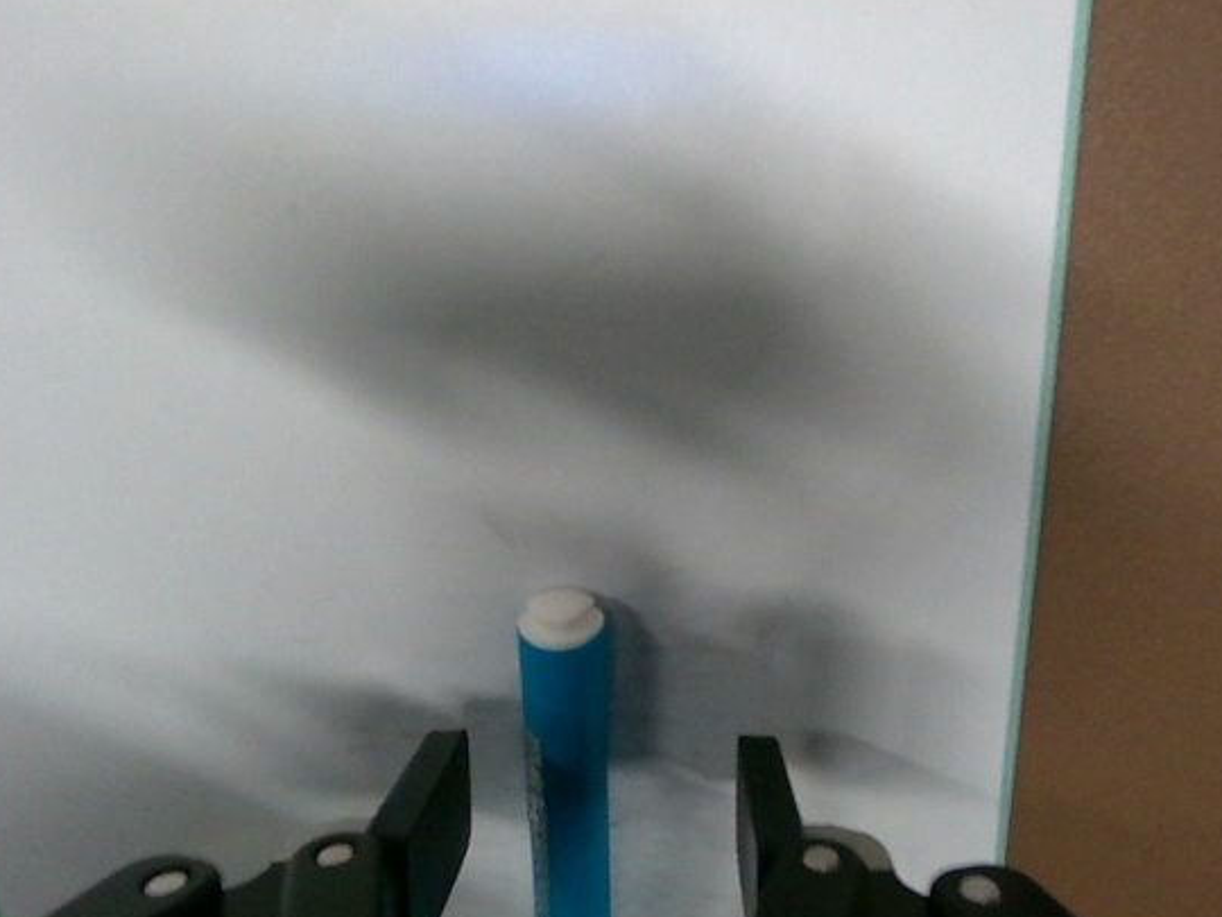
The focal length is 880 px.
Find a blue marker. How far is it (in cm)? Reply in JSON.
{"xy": [564, 641], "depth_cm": 15.3}
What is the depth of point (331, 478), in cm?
15.6
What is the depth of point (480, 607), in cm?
16.3
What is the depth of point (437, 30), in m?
0.134
